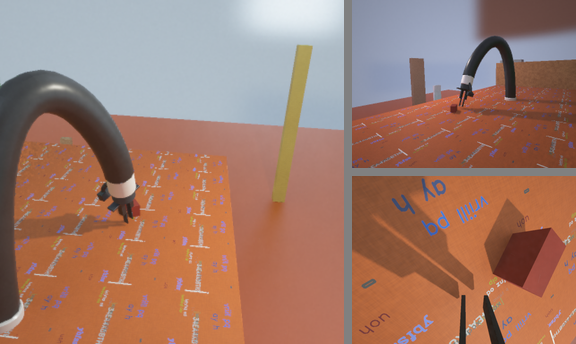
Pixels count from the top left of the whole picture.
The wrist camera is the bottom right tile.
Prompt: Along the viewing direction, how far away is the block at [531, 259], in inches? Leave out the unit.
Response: 2.9

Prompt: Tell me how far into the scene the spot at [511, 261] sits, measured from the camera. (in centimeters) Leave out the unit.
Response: 8.9

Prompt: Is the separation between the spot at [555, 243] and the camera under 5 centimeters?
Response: No.

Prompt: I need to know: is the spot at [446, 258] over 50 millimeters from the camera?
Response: Yes.

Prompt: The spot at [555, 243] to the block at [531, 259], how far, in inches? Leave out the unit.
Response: 1.1

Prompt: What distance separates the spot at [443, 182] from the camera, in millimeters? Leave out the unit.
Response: 72

